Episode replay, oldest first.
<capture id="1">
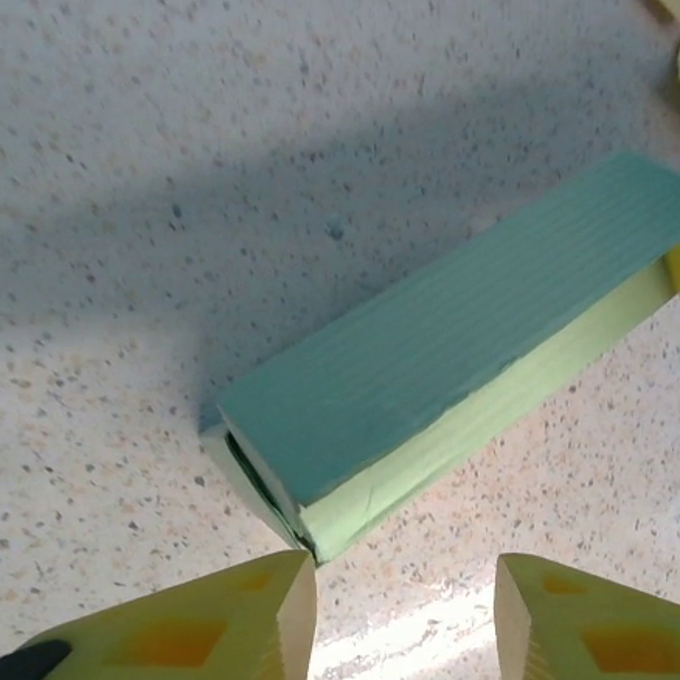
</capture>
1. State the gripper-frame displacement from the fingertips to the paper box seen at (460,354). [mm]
right by 12 mm; up by 10 mm; forward by 58 mm
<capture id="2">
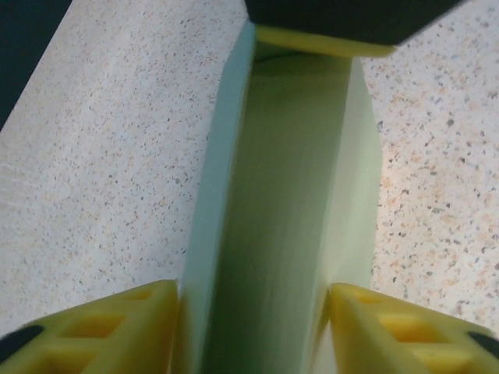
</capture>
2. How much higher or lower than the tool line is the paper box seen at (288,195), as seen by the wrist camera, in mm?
up by 37 mm
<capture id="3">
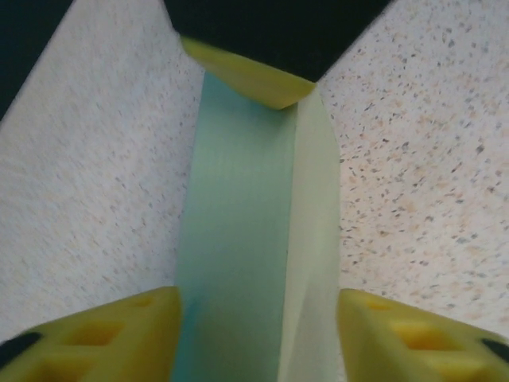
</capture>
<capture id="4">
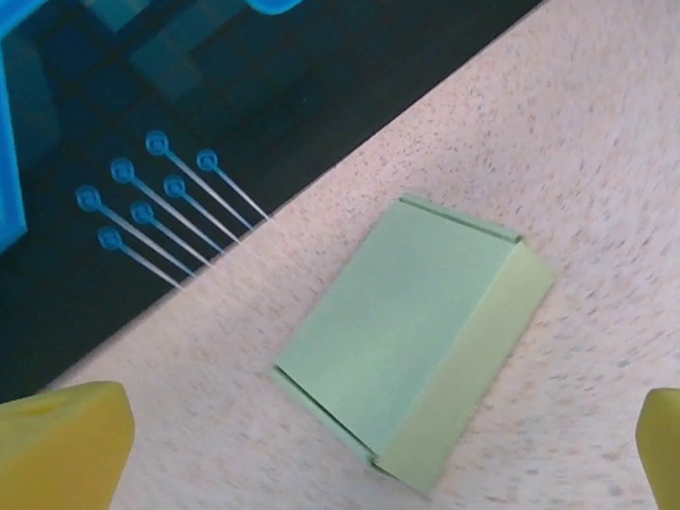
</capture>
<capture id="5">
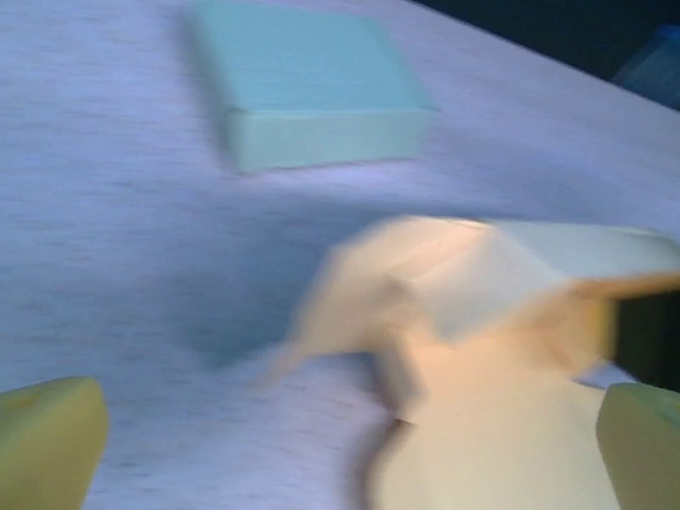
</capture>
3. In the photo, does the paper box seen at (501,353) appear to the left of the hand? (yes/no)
no
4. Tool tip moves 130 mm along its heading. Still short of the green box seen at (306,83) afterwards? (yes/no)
yes
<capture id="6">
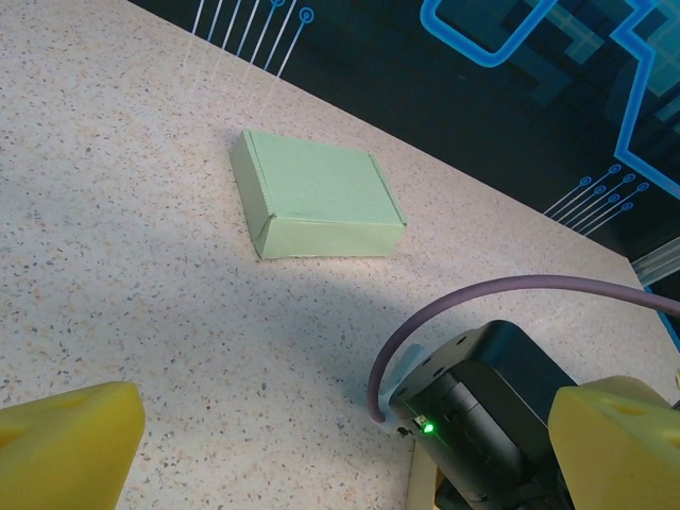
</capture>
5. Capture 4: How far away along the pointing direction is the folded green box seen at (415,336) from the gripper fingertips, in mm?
165 mm
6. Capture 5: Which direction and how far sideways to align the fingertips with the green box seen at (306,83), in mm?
left by 30 mm
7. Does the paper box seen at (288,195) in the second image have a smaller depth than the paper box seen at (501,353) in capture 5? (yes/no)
yes
